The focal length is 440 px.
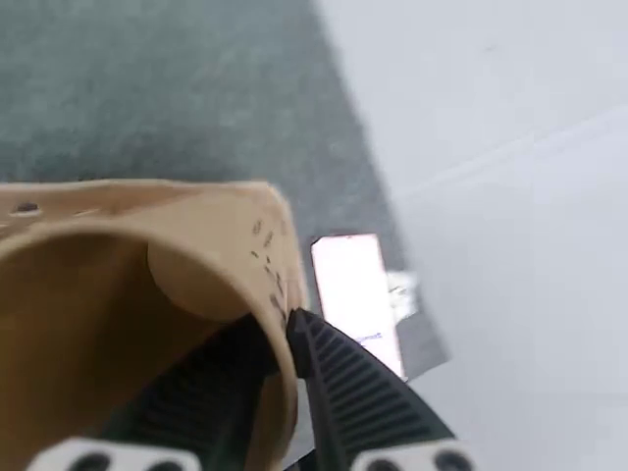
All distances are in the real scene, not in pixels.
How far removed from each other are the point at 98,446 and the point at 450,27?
568 millimetres

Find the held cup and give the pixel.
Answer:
(148,293)

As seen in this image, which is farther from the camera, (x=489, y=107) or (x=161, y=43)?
(x=489, y=107)

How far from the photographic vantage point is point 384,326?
18.49 inches

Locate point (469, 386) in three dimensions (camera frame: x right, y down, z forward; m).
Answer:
(0.193, 0.198, 0.587)

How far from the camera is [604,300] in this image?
0.510m

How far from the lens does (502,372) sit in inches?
22.38

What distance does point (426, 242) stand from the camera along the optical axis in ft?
1.896

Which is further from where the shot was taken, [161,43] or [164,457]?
[161,43]

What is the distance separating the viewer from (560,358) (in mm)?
539

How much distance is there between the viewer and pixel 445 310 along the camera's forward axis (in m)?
0.577

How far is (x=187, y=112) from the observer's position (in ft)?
1.280

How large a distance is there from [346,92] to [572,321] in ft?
1.262

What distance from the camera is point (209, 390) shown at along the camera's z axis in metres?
0.095

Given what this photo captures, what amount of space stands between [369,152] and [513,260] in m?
0.221

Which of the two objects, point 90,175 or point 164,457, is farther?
point 90,175

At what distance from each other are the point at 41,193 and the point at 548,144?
0.499 meters

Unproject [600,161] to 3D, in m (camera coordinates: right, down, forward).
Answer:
(0.305, -0.082, 0.491)
